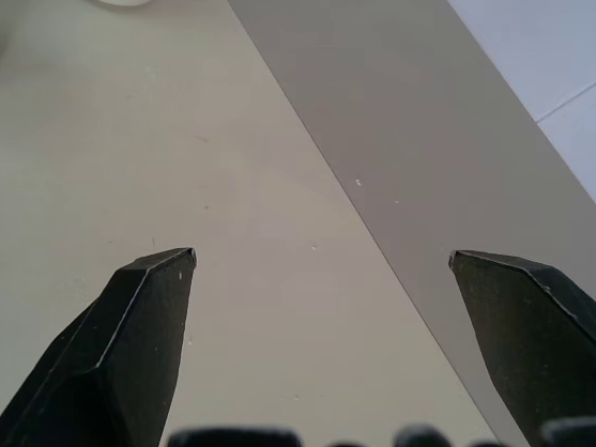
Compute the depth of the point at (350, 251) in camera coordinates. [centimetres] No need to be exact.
~37 centimetres
